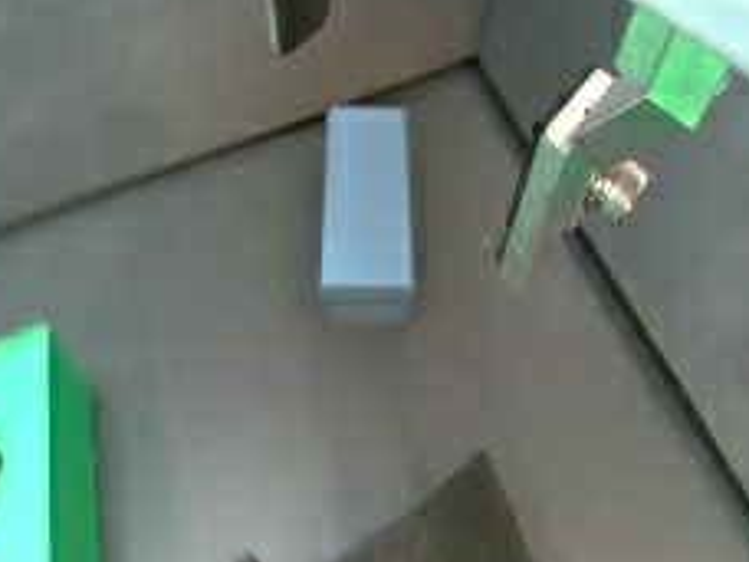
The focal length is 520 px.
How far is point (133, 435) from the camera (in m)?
0.263
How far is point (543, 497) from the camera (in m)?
0.253
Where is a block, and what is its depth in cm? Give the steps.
Location: (366, 218)
Edge pixels: (323, 216), (408, 216)
Apparent size = 408 - 323 = 85 px
True size ≈ 4.8 cm
Depth = focal length × true size / apparent size = 520 × 4.8 / 85 = 29.4 cm
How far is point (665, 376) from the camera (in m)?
0.283
